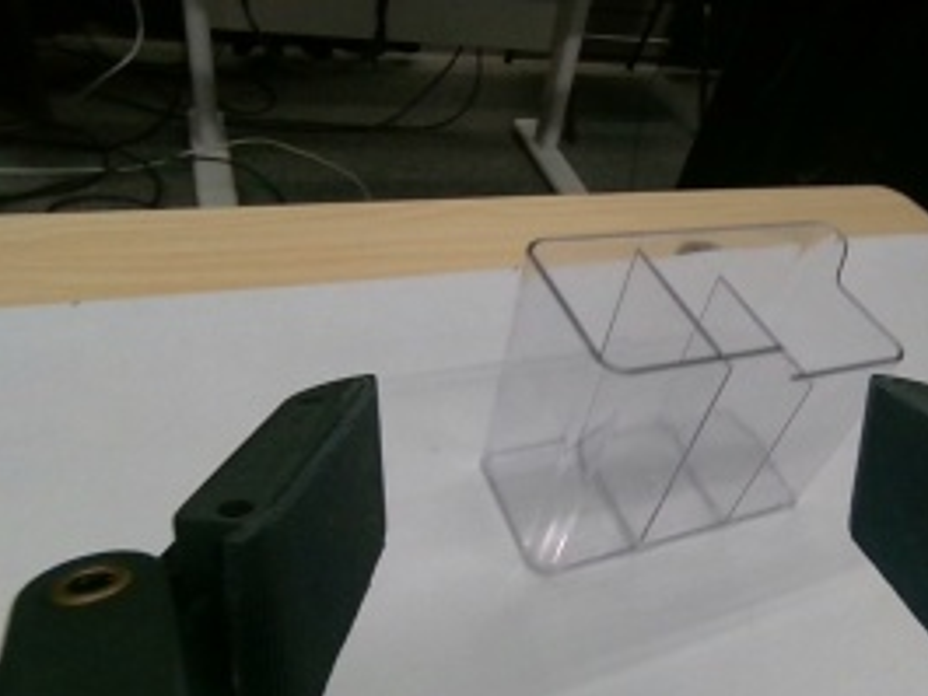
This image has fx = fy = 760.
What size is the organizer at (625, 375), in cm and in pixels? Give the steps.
Physical size ≈ 14.2 cm
Edge pixels: (496, 418), (876, 323)
Size in the image = √((876 − 496)² + (418 − 323)²) = 392 px
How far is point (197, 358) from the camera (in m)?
0.306
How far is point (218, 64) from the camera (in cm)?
177.6
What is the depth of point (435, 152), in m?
1.743
